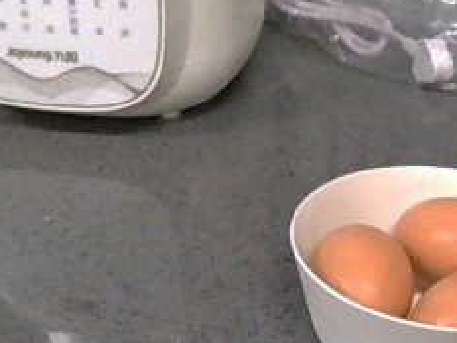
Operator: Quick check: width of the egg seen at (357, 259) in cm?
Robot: 4.1 centimeters
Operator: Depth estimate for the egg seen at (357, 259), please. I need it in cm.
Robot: 30.1 centimeters
